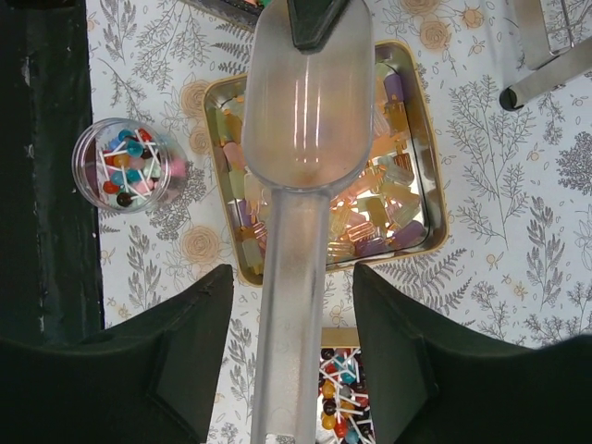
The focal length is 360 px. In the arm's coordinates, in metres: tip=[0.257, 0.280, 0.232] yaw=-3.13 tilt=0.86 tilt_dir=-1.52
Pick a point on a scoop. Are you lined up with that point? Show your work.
Scoop: at (307, 129)
Spot straight below the gripper: (293, 272)
Offset right in the image ≈ 0.006 m
Offset up in the image ≈ 0.059 m
Image right, in the arm's axes = (cos(yaw), sin(yaw)) = (cos(-3.13), sin(-3.13)) = (-1.000, -0.012)
Image up, in the arm's axes = (-sin(yaw), cos(yaw)) = (0.012, -1.000)
Move = offset right × image right + offset up × image up = 0.006 × (-1.000, -0.012) + 0.059 × (0.012, -1.000) = (-0.005, -0.059) m
Target = tip + move = (0.257, 0.280) + (-0.005, -0.059) = (0.252, 0.221) m
Length of the move = √((-0.005)² + (-0.059)²) = 0.059 m
Lined up (within 0.02 m)? 0.059 ≥ 0.02, so no
